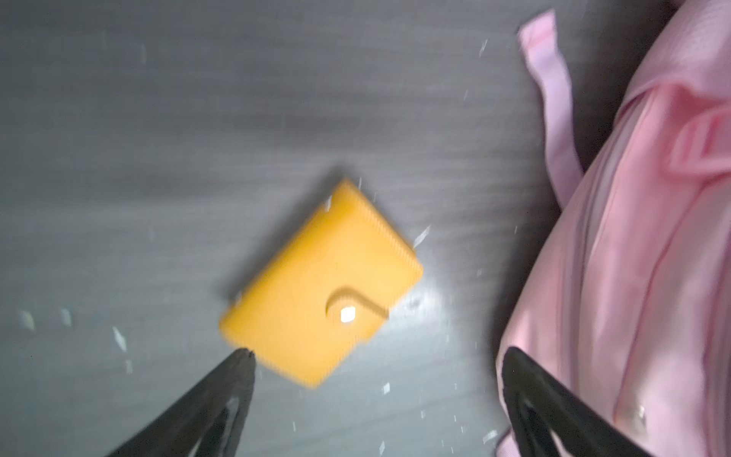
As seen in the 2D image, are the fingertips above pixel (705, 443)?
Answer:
yes
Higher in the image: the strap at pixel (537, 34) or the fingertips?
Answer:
the strap at pixel (537, 34)
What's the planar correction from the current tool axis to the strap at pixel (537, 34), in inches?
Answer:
4.3 to the right, 4.5 up
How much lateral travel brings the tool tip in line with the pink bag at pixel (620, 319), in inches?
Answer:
5.9 to the right
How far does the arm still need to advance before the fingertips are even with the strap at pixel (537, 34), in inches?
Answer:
5.5
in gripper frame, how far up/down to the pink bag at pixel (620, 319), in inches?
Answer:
1.2 down
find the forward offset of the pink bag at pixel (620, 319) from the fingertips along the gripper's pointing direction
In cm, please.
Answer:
4.9
